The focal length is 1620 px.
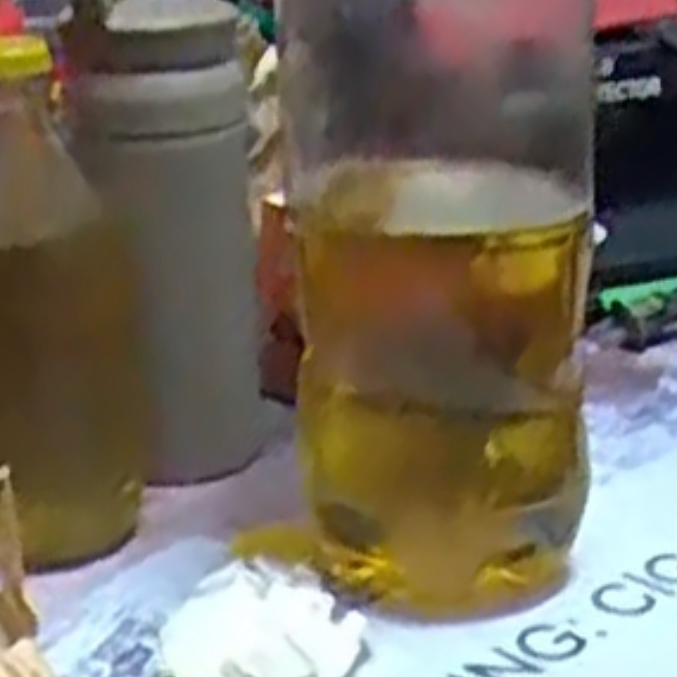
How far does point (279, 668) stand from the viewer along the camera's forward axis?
0.454 metres

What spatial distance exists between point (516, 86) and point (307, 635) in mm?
180

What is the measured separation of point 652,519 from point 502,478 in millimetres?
91

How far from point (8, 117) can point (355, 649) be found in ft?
0.667

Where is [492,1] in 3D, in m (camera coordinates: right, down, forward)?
(0.049, -0.106, 0.514)

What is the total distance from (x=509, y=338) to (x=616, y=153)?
349mm

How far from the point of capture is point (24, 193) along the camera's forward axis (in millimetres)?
532

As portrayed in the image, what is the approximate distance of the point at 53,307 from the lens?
0.516 meters

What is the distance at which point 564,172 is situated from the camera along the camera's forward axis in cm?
51.5

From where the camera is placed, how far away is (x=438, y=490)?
1.693 feet

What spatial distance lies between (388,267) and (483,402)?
52 mm

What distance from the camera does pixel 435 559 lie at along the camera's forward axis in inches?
20.63

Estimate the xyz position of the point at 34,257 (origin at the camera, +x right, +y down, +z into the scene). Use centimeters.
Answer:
(-9.4, -2.5, 50.5)

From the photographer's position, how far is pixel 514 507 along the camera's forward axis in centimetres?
51.3

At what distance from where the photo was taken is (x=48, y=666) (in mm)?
499

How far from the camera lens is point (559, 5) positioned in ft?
1.608

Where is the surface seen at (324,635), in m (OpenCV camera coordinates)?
(-0.004, 0.088, 0.478)
